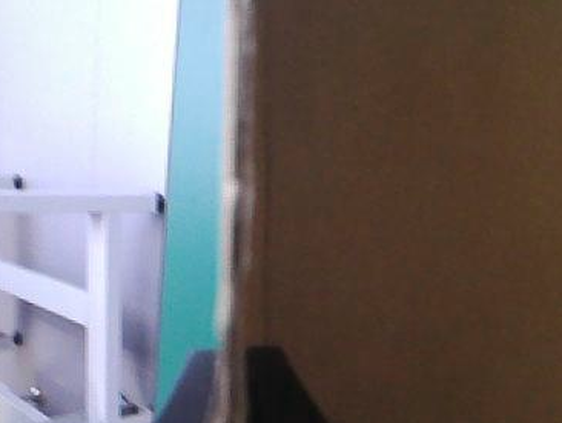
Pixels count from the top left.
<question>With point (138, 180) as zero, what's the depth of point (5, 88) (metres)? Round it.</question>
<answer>0.5 m.</answer>
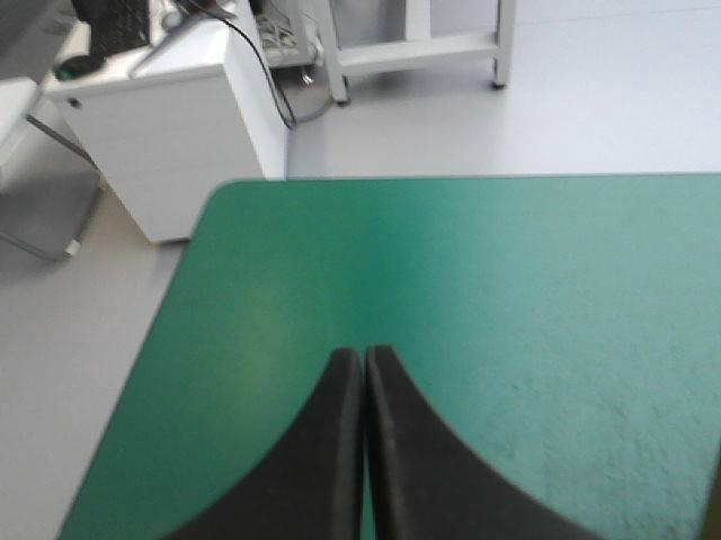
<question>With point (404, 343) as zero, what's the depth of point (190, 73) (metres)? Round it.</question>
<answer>0.9 m.</answer>
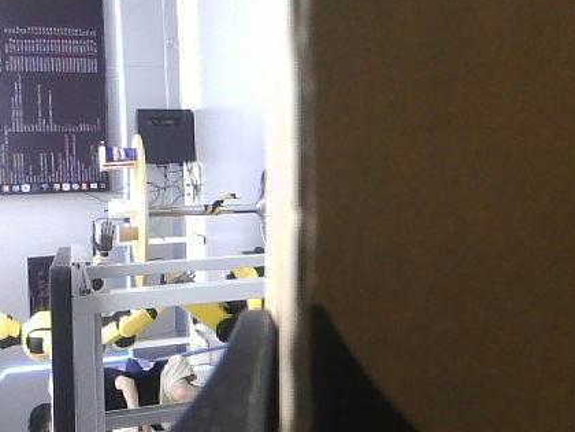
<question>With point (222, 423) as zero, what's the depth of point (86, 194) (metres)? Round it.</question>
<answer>5.3 m.</answer>
